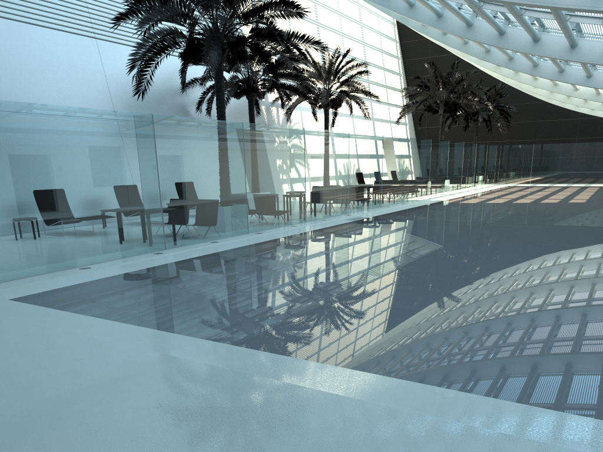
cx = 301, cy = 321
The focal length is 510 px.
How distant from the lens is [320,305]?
641cm

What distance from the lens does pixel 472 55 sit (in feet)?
66.1

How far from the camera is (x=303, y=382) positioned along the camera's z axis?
4104 mm

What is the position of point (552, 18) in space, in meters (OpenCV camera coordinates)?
(5.44, -6.58, 11.14)

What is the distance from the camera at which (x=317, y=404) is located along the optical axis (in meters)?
3.67

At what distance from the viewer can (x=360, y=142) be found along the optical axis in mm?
17627

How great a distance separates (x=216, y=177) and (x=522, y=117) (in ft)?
106

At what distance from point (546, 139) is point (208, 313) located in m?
37.1

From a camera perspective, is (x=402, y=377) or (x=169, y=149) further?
(x=169, y=149)

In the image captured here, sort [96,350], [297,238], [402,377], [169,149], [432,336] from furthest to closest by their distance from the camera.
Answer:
[297,238] > [169,149] > [432,336] > [96,350] > [402,377]

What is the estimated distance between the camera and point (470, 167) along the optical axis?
30.1 metres

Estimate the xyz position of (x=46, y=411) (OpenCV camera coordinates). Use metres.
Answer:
(-1.82, 0.64, 3.66)

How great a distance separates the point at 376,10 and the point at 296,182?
28.3 m

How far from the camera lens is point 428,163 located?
23921mm

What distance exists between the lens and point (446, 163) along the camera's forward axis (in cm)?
2621

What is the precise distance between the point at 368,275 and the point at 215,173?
5.42 meters

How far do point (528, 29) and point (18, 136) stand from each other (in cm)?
1173

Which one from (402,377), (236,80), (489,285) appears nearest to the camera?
(402,377)

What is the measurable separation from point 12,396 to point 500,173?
126 ft

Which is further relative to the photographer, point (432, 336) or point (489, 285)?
point (489, 285)

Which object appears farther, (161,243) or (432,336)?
(161,243)

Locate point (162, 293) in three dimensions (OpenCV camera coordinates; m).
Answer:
(-1.95, -0.40, 7.21)

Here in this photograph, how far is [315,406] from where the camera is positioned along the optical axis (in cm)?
364
